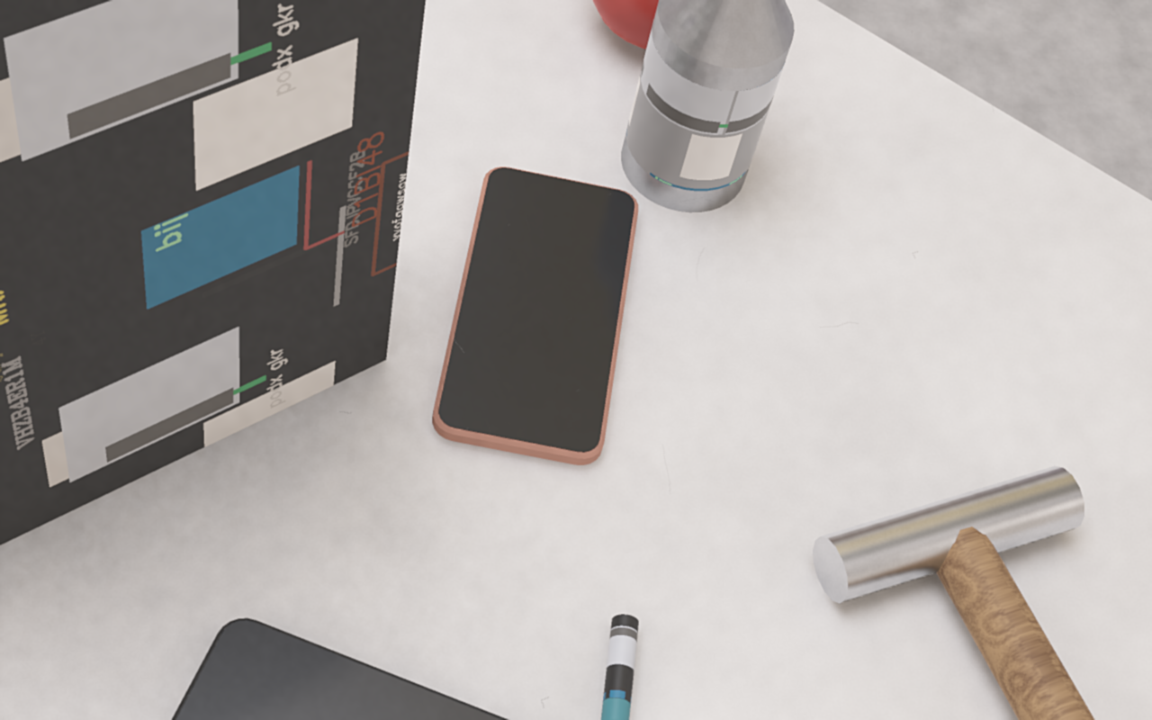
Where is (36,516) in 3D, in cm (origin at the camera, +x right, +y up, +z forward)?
(-20.0, -5.8, 67.6)

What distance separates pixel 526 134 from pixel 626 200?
2.40 inches

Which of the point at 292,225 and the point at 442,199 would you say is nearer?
the point at 292,225

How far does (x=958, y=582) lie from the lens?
2.318 feet

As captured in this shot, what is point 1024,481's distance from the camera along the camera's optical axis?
732mm

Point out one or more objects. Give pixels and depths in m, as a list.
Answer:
- phone (538,318): 0.764 m

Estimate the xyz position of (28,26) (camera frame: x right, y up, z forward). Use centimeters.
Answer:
(-14.7, 9.0, 49.0)

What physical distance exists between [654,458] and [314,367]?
142 mm

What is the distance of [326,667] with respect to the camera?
0.659m

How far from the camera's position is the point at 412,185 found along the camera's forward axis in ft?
2.644

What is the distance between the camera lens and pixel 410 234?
790 millimetres

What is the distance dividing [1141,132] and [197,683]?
1.861 m

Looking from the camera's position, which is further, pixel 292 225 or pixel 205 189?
pixel 292 225

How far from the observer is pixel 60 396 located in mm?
628

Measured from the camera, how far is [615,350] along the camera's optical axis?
0.760m

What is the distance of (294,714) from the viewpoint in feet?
2.122

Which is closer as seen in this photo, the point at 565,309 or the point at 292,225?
the point at 292,225

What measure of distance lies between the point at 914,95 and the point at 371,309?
31.9 centimetres
